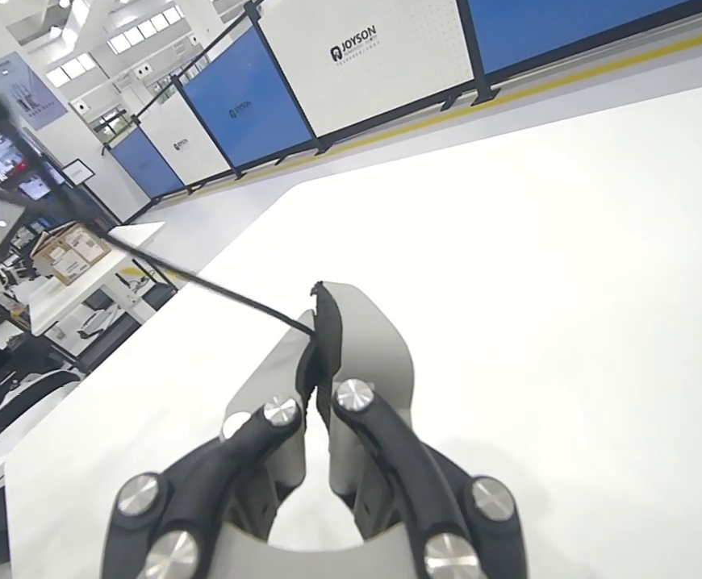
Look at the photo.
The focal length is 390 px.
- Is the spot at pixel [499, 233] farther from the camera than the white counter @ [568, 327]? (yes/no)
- Yes.
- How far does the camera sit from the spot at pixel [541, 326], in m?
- ~0.217 m.
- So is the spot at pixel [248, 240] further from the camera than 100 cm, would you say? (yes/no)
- No.
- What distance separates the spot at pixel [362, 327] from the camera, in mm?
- ~103 mm.
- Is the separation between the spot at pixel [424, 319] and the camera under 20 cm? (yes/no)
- No.
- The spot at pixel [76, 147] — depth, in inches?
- ~146.2 in.
